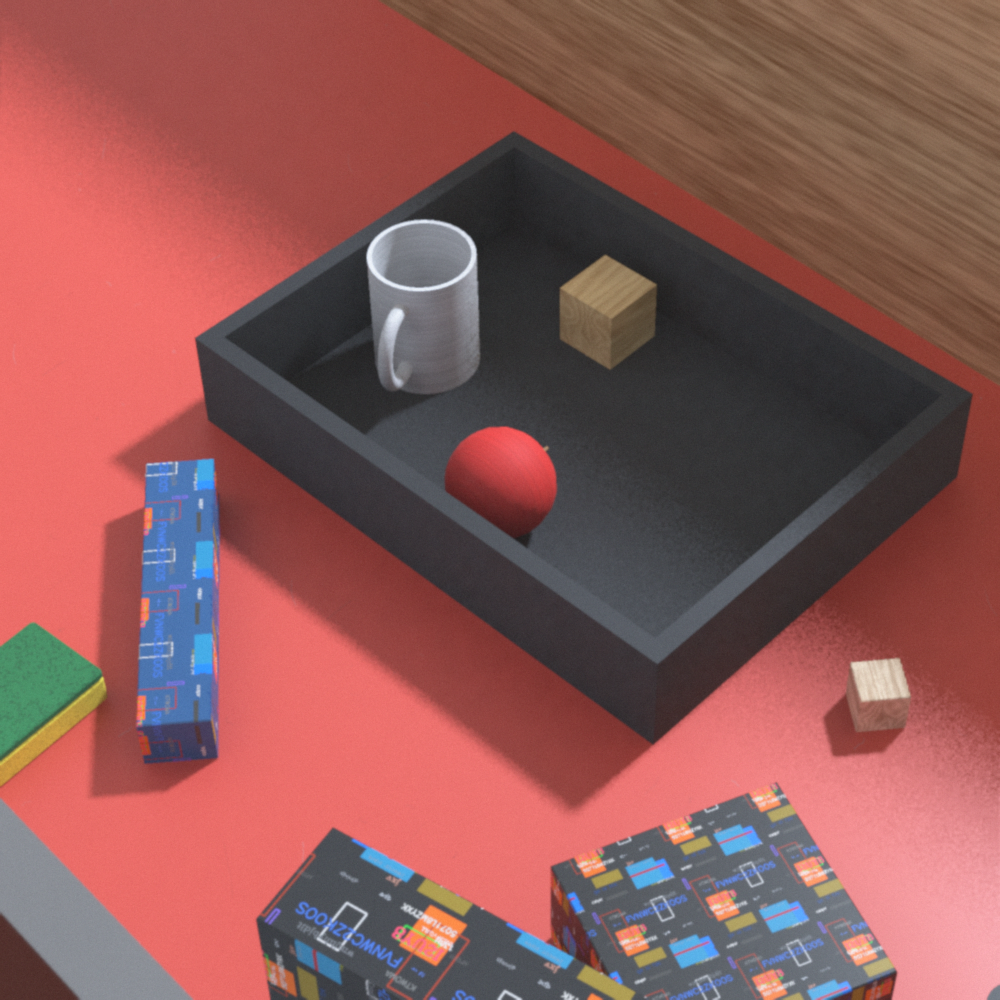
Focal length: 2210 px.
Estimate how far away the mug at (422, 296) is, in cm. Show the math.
True span ≈ 11.6 cm
Opposite edges: (420, 220), (426, 393)
Apparent span = √((426 - 420)² + (393 - 220)²) = 173 px
Distance from the camera = focal length × true span / apparent span = 2210 × 11.6 / 173 = 148.2 cm
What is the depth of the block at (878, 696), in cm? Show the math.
True span ≈ 4.0 cm
Opposite edges: (875, 661), (881, 729)
Apparent span = √((881 - 875)² + (729 - 661)²) = 68 px
Distance from the camera = focal length × true span / apparent span = 2210 × 4.0 / 68 = 130.0 cm
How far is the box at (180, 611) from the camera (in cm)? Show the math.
True span ≈ 4.6 cm
Opposite edges: (141, 611), (218, 611)
Apparent span = 218 - 141 = 77 px
Distance from the camera = focal length × true span / apparent span = 2210 × 4.6 / 77 = 132.0 cm
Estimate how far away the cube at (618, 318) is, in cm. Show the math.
True span ≈ 7.3 cm
Opposite edges: (564, 285), (650, 338)
Apparent span = √((650 - 564)² + (338 - 285)²) = 101 px
Distance from the camera = focal length × true span / apparent span = 2210 × 7.3 / 101 = 159.7 cm
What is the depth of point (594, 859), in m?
1.161
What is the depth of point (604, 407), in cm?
149.0
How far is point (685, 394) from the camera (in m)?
1.497
